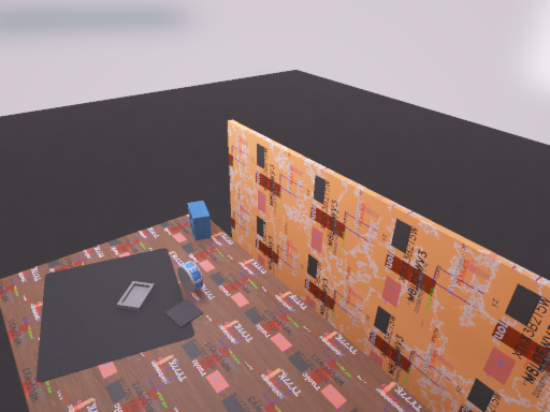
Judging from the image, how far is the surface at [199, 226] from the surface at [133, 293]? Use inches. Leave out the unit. 12.0
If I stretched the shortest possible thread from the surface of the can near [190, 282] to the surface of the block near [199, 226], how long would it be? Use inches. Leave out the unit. 7.4
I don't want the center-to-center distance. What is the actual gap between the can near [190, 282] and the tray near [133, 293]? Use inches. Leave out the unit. 2.8
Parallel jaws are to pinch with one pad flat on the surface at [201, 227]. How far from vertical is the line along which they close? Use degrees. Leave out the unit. 90
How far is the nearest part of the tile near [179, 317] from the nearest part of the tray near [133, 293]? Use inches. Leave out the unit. 2.7
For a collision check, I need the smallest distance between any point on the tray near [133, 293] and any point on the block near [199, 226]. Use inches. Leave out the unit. 9.6
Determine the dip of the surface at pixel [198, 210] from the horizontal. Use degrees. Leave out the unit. 1
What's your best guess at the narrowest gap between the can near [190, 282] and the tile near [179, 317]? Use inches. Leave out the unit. 0.9
